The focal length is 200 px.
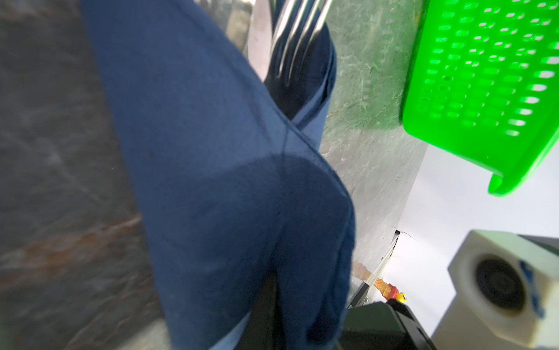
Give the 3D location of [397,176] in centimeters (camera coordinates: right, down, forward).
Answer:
(17.5, 0.6, 30.0)

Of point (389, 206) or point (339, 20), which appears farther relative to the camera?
point (389, 206)

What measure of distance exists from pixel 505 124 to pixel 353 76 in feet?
0.402

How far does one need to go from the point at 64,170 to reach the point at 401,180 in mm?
381

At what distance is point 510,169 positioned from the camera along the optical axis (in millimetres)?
147

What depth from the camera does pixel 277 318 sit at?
73 mm

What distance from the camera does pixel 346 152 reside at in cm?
14.8

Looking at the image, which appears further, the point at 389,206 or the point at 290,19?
the point at 389,206

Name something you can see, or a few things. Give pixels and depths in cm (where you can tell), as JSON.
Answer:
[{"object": "thin navy sheet", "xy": [212, 145]}, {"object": "knife", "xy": [258, 39], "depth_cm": 6.8}, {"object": "fork tines", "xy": [297, 33], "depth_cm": 7.8}]

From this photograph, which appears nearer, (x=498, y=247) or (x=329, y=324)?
(x=329, y=324)

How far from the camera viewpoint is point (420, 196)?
1.603ft

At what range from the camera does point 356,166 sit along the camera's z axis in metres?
0.171

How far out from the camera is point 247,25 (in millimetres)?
64

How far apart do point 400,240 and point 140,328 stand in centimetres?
66.5

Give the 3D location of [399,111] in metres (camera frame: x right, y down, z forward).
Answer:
(0.121, -0.058, 0.205)

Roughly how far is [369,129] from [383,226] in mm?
256

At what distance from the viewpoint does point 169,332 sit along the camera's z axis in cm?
8.4

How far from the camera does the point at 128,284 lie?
0.213 feet
